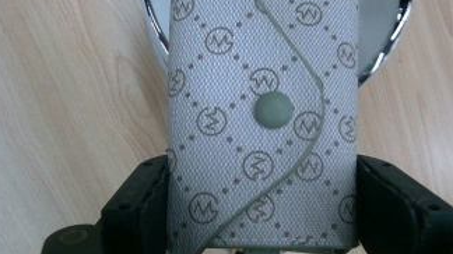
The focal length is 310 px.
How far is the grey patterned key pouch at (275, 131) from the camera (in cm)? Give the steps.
Actual size ≈ 5.0 cm
Opposite edges: (170, 131), (355, 132)
Apparent size = √((355 − 170)² + (132 − 131)²) = 185 px
Depth = focal length × actual size ÷ apparent size = 310 × 5.0 ÷ 185 = 8.4 cm
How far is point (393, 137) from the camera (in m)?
0.267
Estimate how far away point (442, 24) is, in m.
0.270
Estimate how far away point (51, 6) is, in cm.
19.3
